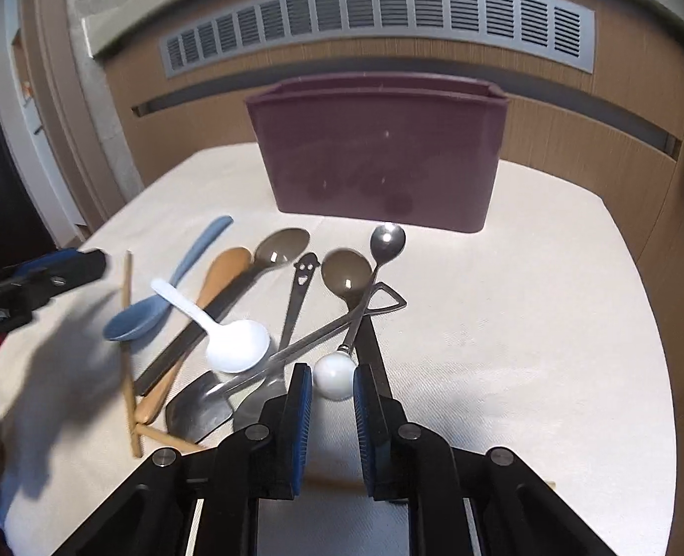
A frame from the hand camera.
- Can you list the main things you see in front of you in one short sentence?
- I see a pile of assorted spoons, some thin wooden sticks and a purple container on a table.
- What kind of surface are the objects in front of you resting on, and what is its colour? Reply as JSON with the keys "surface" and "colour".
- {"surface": "table", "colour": "cream"}
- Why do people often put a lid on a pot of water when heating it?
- So it boils faster
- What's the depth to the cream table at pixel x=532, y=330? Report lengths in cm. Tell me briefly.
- 15.2 centimetres, roughly.
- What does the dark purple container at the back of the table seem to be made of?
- Probably plastic
